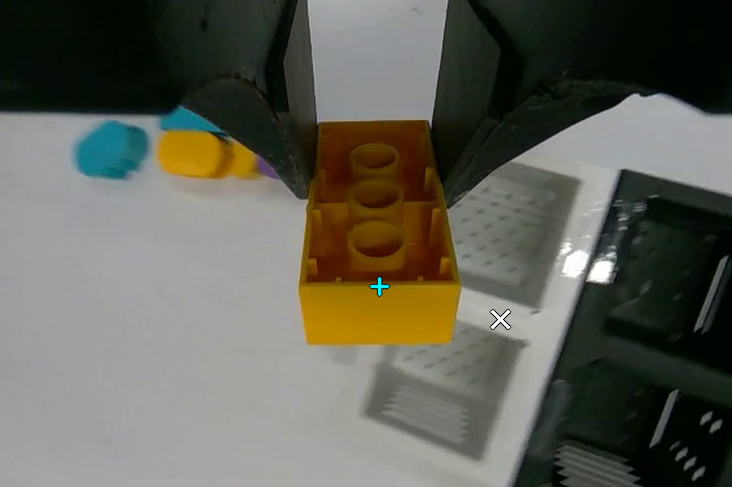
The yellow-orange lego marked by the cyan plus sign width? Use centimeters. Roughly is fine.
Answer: 3 centimeters
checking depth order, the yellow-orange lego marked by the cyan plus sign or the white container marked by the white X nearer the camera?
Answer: the yellow-orange lego
